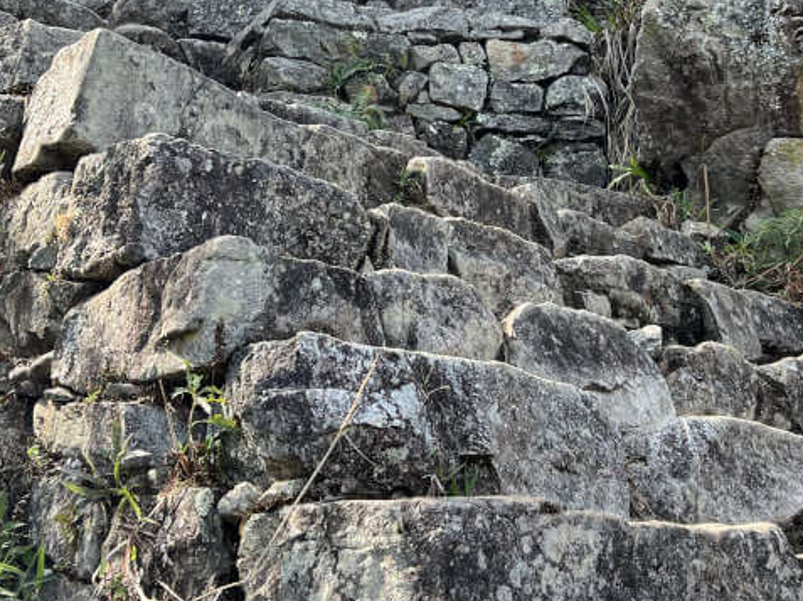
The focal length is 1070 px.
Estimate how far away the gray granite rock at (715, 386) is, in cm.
285.0
